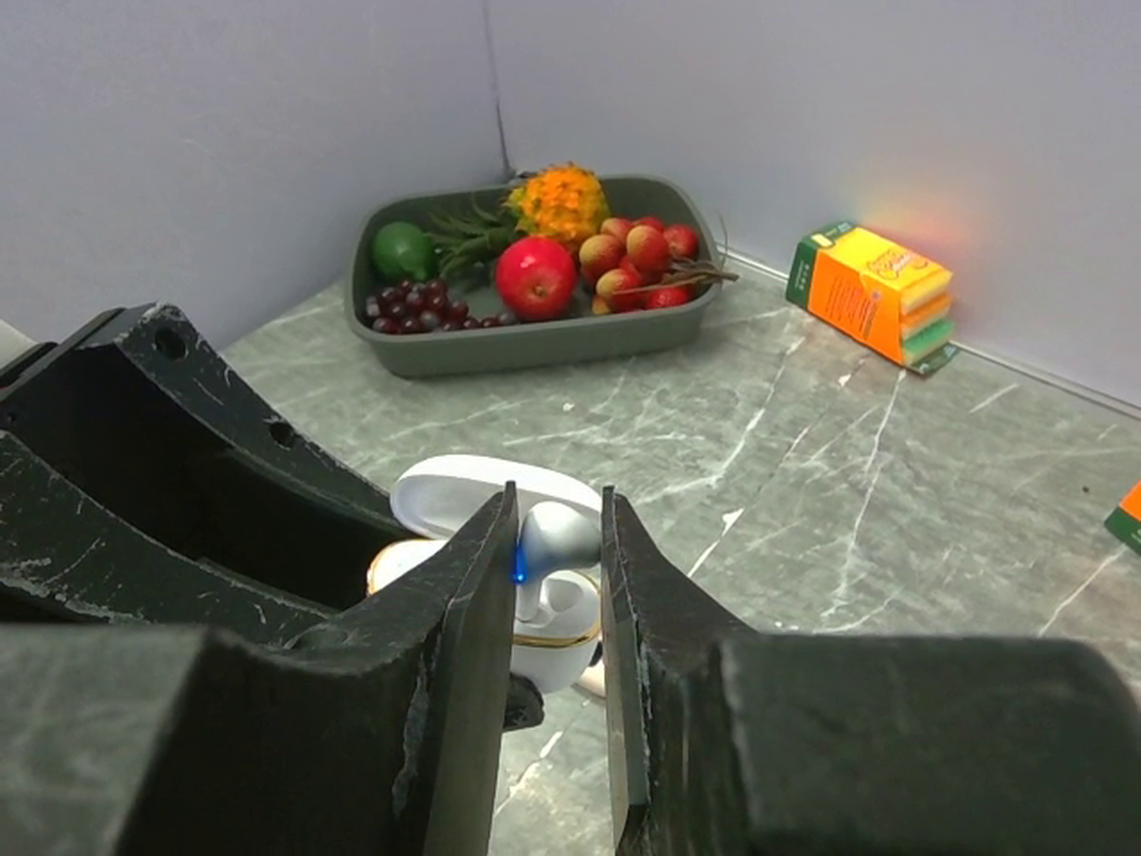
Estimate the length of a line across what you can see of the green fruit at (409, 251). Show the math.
Real span: about 6.2 cm
Endpoints: (373, 251), (434, 251)
Span in the image = 434 - 373 = 61 px
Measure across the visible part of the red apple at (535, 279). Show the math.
Real span: about 7.6 cm
Endpoints: (496, 279), (576, 279)
Span in the image = 576 - 496 = 80 px
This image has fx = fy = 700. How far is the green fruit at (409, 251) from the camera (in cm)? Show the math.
Distance from the camera = focal length * real span / span in the image = 700 * 6.2 / 61 = 71.1 cm
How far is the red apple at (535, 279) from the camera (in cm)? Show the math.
Distance from the camera = focal length * real span / span in the image = 700 * 7.6 / 80 = 66.5 cm
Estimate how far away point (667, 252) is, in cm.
66.1
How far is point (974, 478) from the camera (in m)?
0.556
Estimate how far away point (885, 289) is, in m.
0.621
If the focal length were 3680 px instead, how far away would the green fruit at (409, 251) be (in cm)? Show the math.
Distance from the camera = focal length * real span / span in the image = 3680 * 6.2 / 61 = 374.0 cm
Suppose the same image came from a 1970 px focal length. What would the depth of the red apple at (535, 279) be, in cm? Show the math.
Distance from the camera = focal length * real span / span in the image = 1970 * 7.6 / 80 = 187.2 cm
